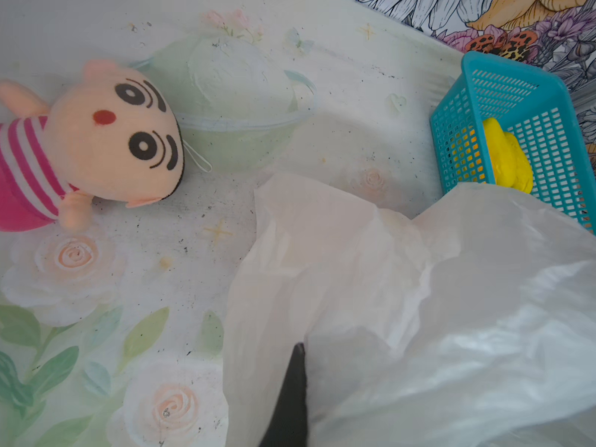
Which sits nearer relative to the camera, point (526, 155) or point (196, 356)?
point (196, 356)

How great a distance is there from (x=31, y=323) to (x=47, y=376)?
0.157 feet

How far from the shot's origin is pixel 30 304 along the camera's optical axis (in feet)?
0.82

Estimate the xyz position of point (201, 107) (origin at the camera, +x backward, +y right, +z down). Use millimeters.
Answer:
(-332, -126, -144)

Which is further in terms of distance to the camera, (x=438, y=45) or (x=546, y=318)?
(x=438, y=45)

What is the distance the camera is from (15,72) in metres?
0.28

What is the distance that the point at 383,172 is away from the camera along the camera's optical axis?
15.94 inches

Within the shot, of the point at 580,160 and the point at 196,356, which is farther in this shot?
the point at 580,160

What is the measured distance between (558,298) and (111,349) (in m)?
0.33

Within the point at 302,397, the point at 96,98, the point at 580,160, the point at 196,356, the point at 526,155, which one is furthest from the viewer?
the point at 526,155

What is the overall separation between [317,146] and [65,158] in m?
0.28

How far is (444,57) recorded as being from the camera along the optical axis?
1.655 feet

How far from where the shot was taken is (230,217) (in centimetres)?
31.4

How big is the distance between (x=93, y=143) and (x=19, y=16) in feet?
0.74

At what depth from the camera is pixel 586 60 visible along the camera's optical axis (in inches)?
20.77

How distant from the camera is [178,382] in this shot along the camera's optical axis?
0.891 ft

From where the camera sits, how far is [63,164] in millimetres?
214

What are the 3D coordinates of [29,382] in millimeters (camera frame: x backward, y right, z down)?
(-242, -241, 135)

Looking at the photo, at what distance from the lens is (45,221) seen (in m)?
0.24

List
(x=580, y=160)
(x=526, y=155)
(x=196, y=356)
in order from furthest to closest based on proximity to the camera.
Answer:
(x=526, y=155) > (x=580, y=160) > (x=196, y=356)

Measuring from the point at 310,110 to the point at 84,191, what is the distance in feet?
0.96

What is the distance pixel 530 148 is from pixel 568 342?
1.994 feet

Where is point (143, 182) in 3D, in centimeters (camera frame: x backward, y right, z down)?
(-23.2, -13.9, -3.5)
